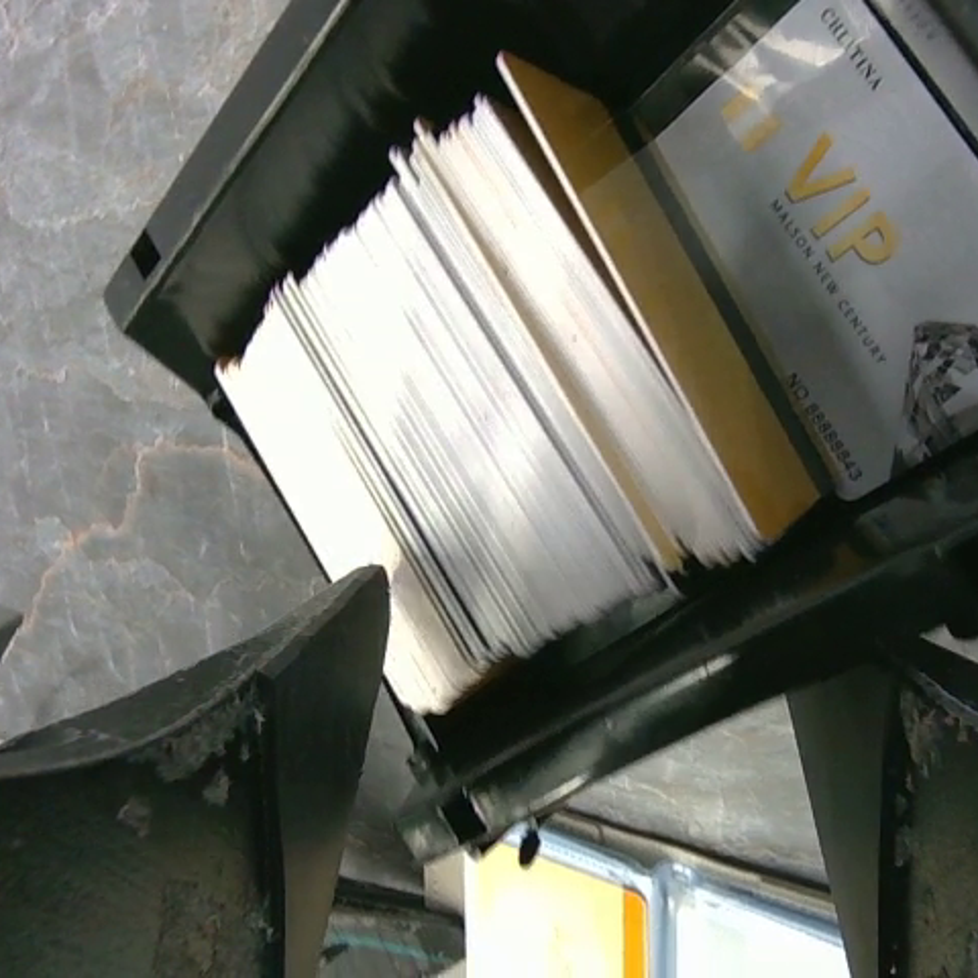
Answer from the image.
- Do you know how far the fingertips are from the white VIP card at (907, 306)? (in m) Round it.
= 0.07
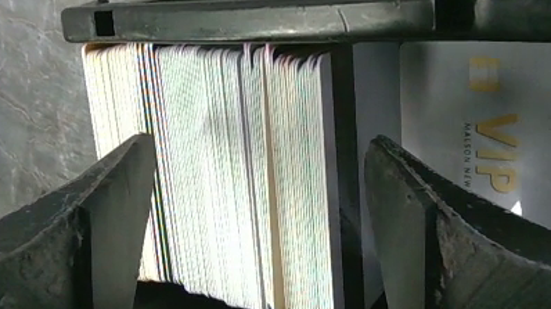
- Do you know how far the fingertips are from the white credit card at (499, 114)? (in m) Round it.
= 0.08
